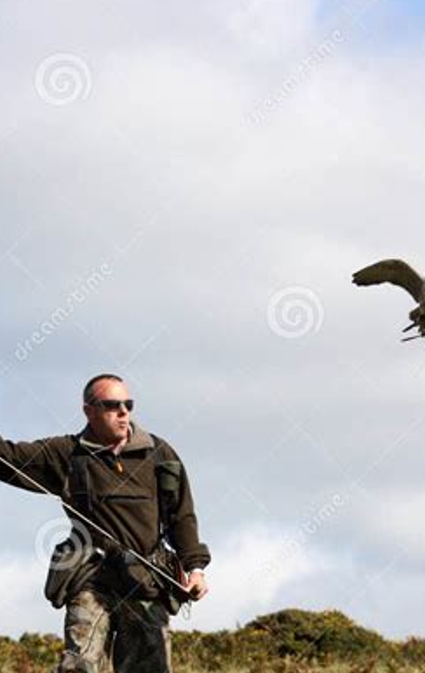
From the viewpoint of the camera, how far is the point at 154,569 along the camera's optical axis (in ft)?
42.6

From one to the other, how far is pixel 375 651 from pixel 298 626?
67.5 inches

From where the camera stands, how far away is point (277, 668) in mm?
22173

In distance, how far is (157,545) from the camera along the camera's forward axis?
43.3 ft

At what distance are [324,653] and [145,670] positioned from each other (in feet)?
41.0

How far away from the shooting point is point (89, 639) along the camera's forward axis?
42.6 feet

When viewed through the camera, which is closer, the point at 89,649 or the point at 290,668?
the point at 89,649

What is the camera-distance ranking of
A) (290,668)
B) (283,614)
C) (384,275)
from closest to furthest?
(384,275) → (290,668) → (283,614)

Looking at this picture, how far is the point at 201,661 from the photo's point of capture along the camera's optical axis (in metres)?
23.4

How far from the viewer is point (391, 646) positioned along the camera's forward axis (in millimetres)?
25869

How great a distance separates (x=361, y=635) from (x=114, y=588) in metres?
13.5

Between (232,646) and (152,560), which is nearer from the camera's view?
(152,560)

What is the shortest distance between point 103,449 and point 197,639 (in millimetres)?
12978

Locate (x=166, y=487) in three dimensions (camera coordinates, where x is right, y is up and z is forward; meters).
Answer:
(-0.39, -1.27, 13.21)

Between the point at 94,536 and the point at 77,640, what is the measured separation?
0.88m

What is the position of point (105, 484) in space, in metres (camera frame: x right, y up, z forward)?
(-0.89, -1.22, 13.07)

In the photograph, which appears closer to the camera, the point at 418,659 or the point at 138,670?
the point at 138,670

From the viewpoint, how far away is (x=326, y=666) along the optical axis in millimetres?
23581

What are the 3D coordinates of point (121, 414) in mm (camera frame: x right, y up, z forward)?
(-748, -642, 12974)

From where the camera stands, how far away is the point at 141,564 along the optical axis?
13.0 m

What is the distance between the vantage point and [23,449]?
12899mm

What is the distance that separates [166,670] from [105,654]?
1.74 feet

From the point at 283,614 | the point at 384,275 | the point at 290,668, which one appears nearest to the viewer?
the point at 384,275
